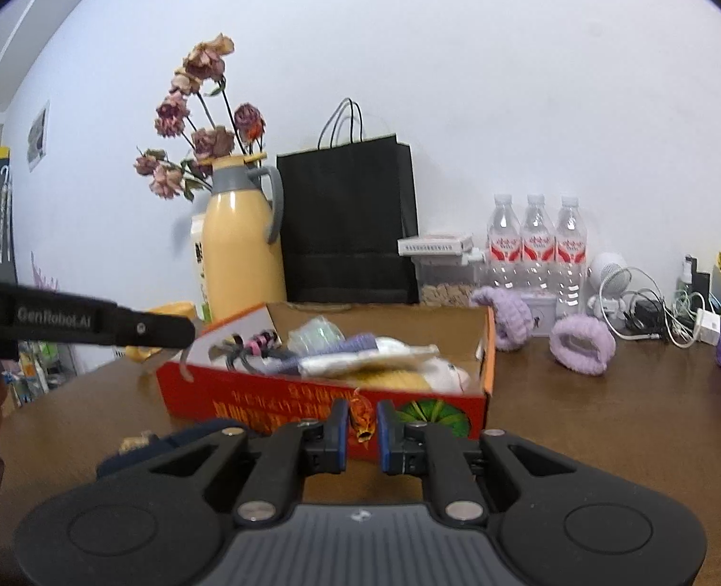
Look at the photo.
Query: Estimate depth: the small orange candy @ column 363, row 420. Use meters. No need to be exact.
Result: 0.25m
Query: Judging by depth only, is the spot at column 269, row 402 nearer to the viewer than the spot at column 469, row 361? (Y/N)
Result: Y
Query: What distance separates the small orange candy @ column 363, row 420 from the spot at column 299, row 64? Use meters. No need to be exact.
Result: 0.78m
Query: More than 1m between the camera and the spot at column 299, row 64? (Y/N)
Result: N
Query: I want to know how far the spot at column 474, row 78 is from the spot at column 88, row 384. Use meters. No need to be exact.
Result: 0.87m
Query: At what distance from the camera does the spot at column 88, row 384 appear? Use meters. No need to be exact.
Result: 0.42m
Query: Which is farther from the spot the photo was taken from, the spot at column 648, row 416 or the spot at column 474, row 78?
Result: the spot at column 474, row 78
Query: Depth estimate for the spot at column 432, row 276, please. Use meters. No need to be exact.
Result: 0.57m
